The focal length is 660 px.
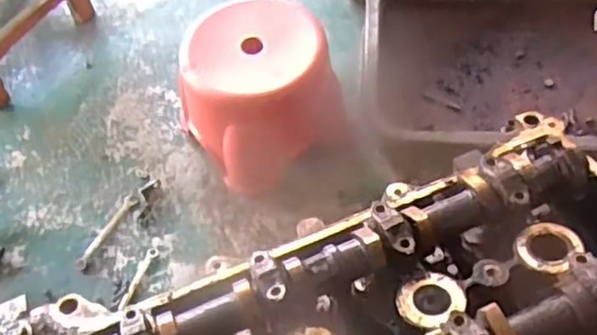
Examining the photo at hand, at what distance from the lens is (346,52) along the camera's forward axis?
121.5 cm

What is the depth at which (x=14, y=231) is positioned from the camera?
1060 millimetres

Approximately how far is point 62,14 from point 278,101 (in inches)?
21.75

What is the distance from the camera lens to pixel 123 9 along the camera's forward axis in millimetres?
1304

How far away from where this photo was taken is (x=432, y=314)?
41.7 cm

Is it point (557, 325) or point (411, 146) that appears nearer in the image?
point (557, 325)

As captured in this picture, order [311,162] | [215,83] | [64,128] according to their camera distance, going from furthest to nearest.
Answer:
1. [64,128]
2. [311,162]
3. [215,83]

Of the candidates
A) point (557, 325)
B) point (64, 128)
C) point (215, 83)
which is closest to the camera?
point (557, 325)

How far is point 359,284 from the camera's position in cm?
45.7

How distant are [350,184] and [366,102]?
13.7 cm

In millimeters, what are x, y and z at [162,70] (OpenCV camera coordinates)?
(-252, -180, 1219)

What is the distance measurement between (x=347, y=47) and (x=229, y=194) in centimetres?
36.3

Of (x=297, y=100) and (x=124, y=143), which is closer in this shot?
(x=297, y=100)

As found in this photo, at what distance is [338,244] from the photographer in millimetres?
439

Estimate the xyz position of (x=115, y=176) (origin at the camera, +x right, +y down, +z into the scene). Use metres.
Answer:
(-0.306, 0.016, 1.103)

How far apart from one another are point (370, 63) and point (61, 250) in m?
0.575

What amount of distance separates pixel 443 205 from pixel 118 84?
2.992 ft

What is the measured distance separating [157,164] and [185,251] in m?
0.171

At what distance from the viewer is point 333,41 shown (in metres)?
1.222

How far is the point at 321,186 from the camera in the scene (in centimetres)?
107.9

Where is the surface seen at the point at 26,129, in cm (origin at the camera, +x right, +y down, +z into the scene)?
(-48.3, -6.8, 117.0)

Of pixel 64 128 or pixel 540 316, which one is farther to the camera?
pixel 64 128

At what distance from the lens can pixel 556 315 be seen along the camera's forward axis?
1.244 ft
